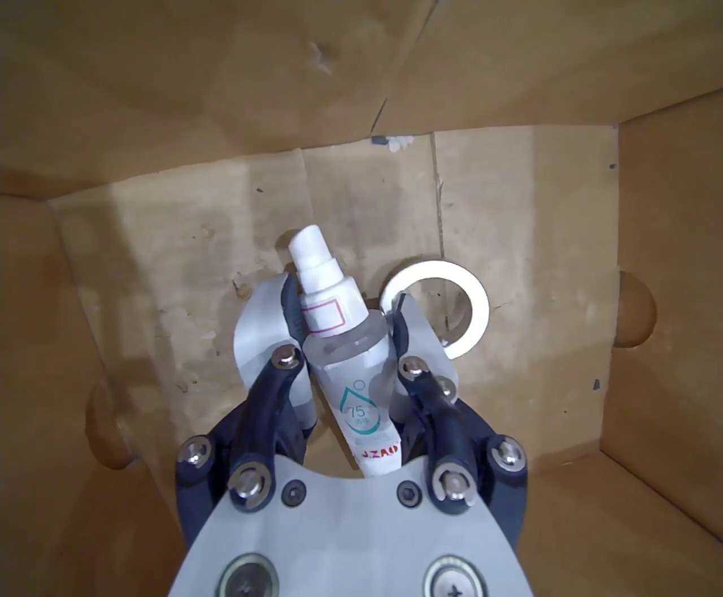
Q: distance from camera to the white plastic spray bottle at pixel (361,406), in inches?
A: About 4.4 in.
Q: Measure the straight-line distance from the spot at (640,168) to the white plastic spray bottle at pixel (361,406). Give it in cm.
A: ~19.3 cm
